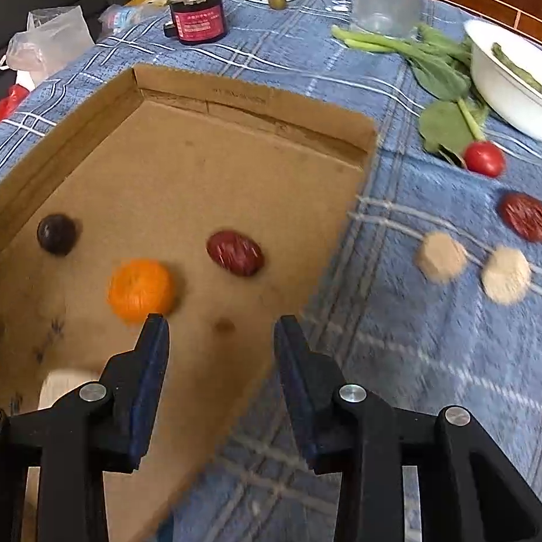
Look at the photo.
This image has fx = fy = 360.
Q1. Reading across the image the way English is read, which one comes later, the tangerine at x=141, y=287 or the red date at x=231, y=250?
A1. the red date

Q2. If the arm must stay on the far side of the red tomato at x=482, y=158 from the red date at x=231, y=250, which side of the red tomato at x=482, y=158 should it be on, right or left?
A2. right

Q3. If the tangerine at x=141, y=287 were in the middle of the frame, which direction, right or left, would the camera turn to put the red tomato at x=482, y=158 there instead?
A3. right

